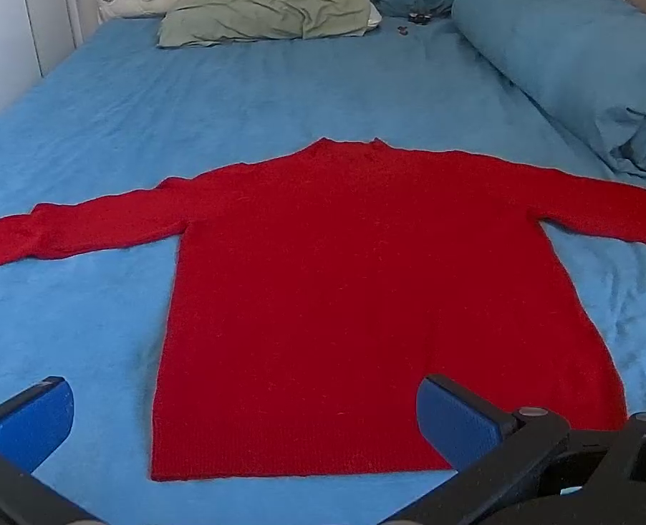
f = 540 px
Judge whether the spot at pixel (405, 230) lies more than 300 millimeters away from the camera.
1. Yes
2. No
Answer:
1
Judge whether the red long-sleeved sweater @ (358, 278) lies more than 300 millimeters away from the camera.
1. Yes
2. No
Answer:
1
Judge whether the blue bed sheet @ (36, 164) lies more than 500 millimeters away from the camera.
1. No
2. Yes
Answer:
2
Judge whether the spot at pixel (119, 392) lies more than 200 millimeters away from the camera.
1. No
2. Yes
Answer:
2
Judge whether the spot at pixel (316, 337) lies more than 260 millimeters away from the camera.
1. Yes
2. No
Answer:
1
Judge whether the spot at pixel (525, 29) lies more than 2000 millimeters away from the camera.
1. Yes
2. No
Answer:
2
